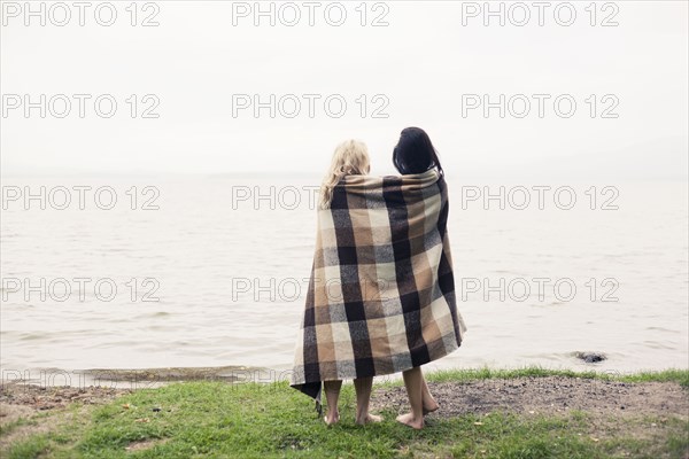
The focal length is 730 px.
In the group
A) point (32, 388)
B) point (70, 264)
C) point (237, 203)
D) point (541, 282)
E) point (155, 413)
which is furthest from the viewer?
point (237, 203)

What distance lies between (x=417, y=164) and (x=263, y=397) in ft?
9.35

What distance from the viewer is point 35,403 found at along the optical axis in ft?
22.4

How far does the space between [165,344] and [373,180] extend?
326 inches

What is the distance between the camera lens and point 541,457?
5375 mm

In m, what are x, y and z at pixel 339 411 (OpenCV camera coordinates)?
(-0.05, 1.60, 6.42)

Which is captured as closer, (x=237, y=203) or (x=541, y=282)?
(x=541, y=282)

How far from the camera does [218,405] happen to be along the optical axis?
21.9ft

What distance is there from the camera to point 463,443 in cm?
555

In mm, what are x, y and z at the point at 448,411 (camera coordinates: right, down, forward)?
(904, 1583, 6363)

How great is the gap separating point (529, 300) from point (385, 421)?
41.1 feet

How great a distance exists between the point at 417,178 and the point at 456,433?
204cm

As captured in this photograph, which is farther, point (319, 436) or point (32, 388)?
point (32, 388)

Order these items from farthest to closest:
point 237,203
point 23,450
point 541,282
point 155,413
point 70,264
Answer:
point 237,203 → point 70,264 → point 541,282 → point 155,413 → point 23,450

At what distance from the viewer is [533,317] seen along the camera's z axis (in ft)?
50.8

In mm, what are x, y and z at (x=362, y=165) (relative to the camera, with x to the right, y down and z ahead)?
(140, -502, 5762)

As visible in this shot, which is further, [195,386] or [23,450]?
[195,386]

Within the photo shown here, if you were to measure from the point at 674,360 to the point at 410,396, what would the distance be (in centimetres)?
760

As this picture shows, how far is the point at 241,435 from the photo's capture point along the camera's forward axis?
18.9 ft

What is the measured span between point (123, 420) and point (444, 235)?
309 centimetres

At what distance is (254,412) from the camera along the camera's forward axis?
253 inches

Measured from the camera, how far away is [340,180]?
5695 mm

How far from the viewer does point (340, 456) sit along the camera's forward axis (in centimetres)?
539
